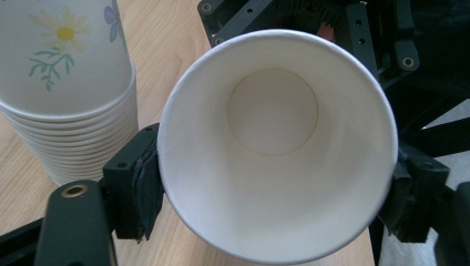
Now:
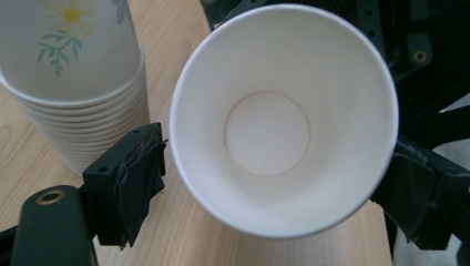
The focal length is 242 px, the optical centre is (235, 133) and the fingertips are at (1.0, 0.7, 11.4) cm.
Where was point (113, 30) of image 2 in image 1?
[106, 48]
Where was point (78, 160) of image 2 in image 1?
[62, 173]
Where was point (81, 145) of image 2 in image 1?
[67, 159]
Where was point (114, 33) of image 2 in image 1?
[107, 51]
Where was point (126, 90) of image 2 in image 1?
[117, 104]
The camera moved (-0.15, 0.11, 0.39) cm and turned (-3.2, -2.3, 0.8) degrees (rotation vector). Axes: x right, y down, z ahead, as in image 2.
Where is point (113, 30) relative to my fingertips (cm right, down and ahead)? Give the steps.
In image 1: (106, 48)
Lens distortion: small
Corrected for the turn = (106, 48) rotated by (3.2, 2.3, -0.8) degrees = (114, 36)
Disparity in y = 36 - 30 = 6 px, too small to triangulate
Estimated depth ≈ 11.1 cm
Right of the camera = (x - centre x) * depth / focal length = (113 - 235) * 11.1 / 242 = -5.6 cm
Down from the camera = (y - centre y) * depth / focal length = (30 - 133) * 11.1 / 242 = -4.7 cm
Offset = (right, down, depth) - fingertips = (-5.6, -4.7, 11.1) - (1.0, 0.7, 11.4) = (-6.6, -5.4, -0.3) cm
Between the fingers? no
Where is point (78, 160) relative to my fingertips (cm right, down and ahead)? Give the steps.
In image 1: (62, 173)
Lens distortion: small
Corrected for the turn = (62, 173) rotated by (3.2, 2.3, -0.8) degrees = (78, 161)
Disparity in y = 161 - 160 = 1 px, too small to triangulate
Estimated depth ≈ 16.7 cm
Right of the camera ≈ -11.0 cm
Down from the camera ≈ 1.9 cm
Offset = (right, down, depth) - fingertips = (-11.0, 1.9, 16.7) - (1.0, 0.7, 11.4) = (-12.0, 1.2, 5.3) cm
Between the fingers? no
